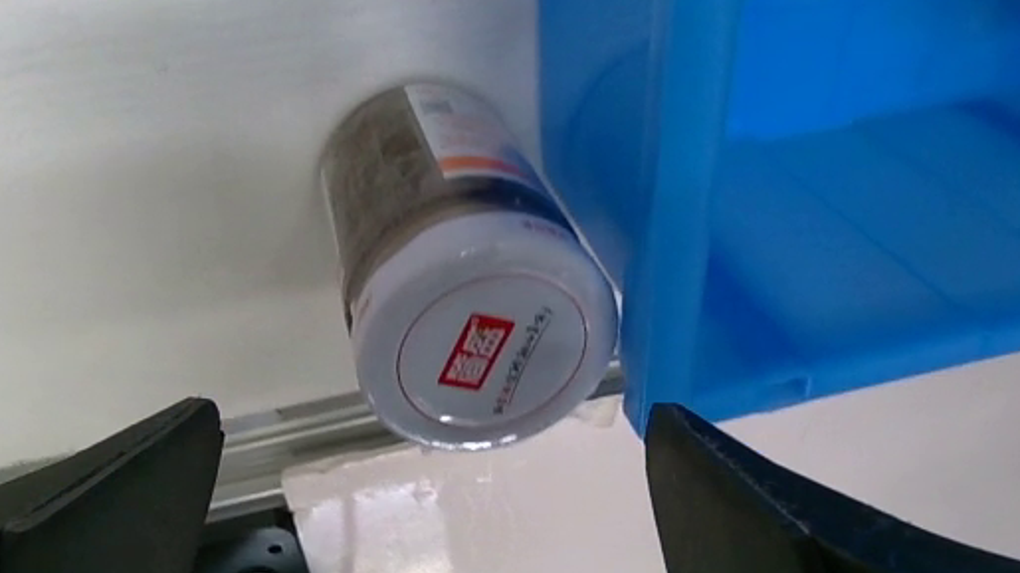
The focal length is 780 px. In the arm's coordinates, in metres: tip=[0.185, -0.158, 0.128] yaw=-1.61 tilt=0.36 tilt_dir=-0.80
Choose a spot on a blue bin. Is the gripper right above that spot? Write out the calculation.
Blue bin: at (824, 80)
Where the gripper would land: (403, 342)
Offset right in the picture ≈ 0.162 m
Offset up in the picture ≈ 0.016 m
Picture right, in the arm's axes = (cos(yaw), sin(yaw)) = (cos(-1.61), sin(-1.61)) = (-0.039, -0.999)
Picture up, in the arm's axes = (-sin(yaw), cos(yaw)) = (0.999, -0.039)
Move = offset right · picture right + offset up · picture up = 0.162 · (-0.039, -0.999) + 0.016 · (0.999, -0.039) = (0.010, -0.162) m
Target = tip + move = (0.185, -0.158) + (0.010, -0.162) = (0.195, -0.320) m
Distance to move = √(0.010² + (-0.162)²) = 0.162 m
Lined up (within 0.02 m)? 0.162 ≥ 0.02, so no
